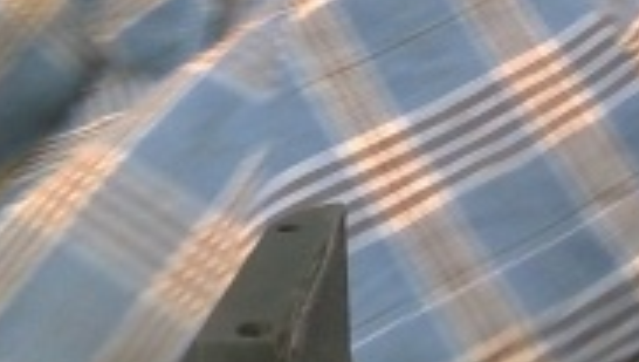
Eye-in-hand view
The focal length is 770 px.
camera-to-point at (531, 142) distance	13 cm
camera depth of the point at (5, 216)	16 cm
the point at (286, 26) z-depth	16 cm
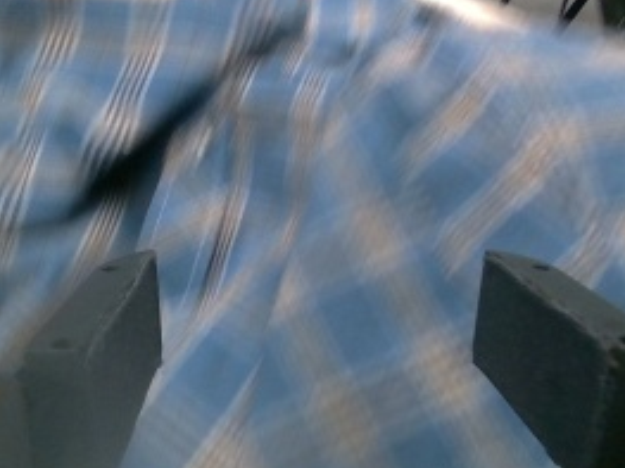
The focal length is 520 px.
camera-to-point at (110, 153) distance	19 cm
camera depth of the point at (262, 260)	19 cm
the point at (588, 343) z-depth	7 cm
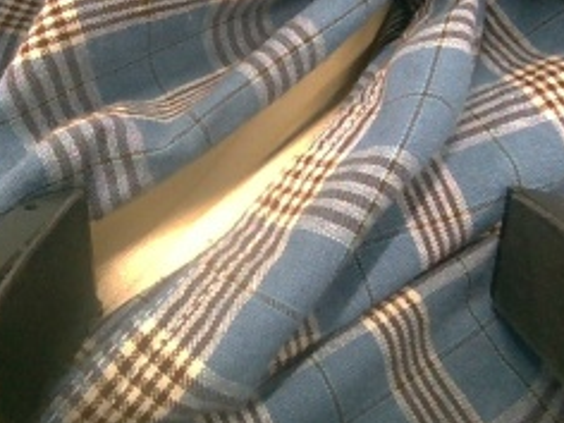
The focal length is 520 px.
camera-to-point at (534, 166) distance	10 cm
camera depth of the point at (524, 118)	10 cm
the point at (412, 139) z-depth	9 cm
